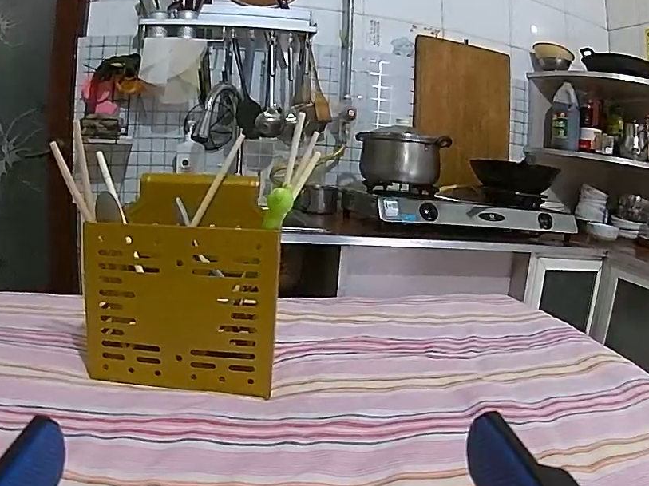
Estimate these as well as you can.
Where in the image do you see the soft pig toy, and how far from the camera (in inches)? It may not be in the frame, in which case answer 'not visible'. not visible
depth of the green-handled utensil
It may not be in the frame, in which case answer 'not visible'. ~13.6 inches.
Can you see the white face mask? No.
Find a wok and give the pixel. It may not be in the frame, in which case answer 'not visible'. (512, 175)
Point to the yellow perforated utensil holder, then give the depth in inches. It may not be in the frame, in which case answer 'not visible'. (181, 310), 14.5 inches
